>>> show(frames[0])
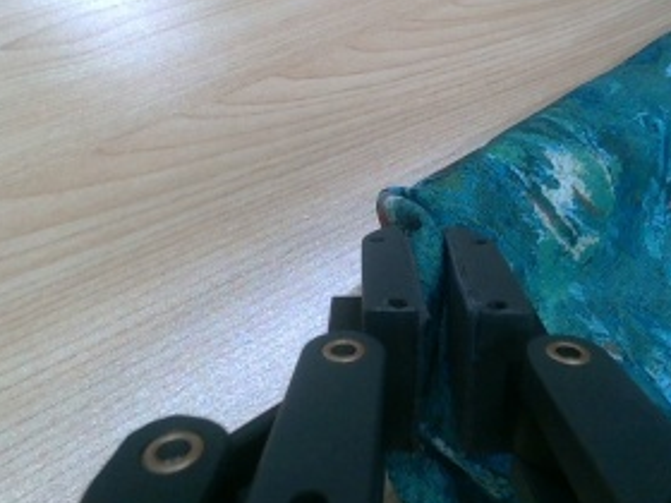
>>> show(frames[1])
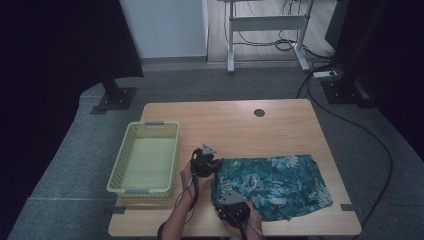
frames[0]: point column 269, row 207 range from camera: 0.155 m
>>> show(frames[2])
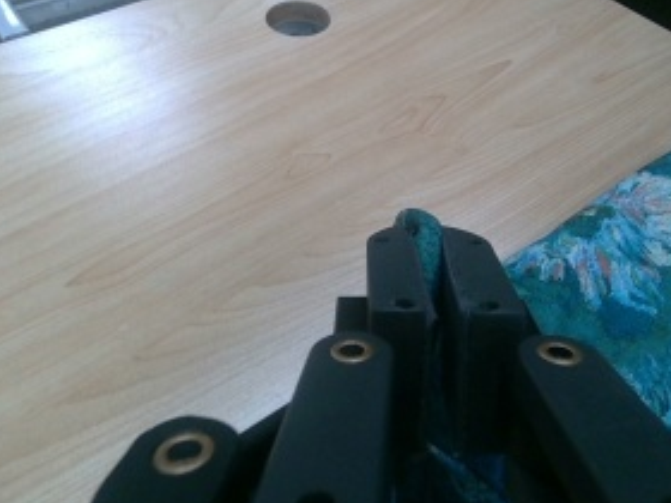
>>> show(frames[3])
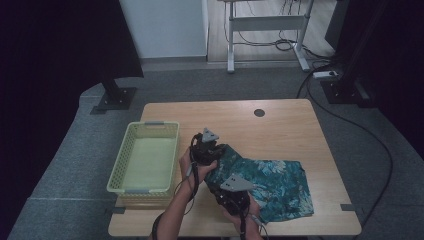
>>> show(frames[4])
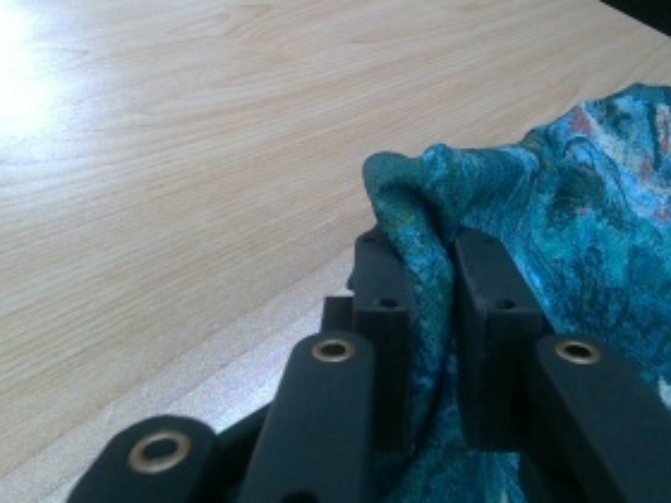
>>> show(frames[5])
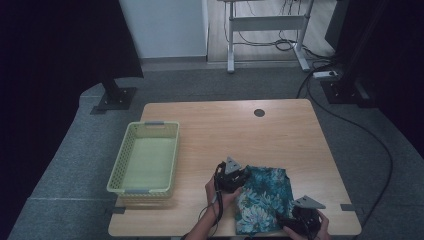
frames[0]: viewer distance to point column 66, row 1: 0.190 m
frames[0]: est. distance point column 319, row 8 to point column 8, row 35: 0.107 m
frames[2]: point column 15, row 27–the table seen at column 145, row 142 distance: 1.366 m
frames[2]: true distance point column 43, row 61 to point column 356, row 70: 0.209 m
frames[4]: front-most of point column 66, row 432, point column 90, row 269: Point column 66, row 432
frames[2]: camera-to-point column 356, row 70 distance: 0.364 m
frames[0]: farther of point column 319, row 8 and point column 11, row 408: Point column 319, row 8
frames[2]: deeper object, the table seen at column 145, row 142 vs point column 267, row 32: Point column 267, row 32
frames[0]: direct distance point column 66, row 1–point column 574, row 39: 0.192 m
